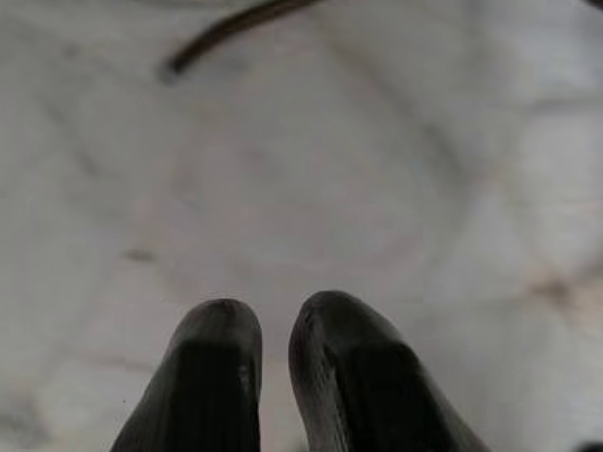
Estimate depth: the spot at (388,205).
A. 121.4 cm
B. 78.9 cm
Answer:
B
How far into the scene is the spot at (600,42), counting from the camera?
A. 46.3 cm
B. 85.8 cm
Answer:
B
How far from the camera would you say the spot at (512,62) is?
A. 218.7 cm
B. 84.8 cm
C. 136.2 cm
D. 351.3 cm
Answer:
B
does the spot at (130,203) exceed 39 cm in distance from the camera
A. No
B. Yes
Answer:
B
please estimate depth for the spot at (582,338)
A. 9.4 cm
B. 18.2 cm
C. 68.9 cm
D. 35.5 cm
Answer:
C
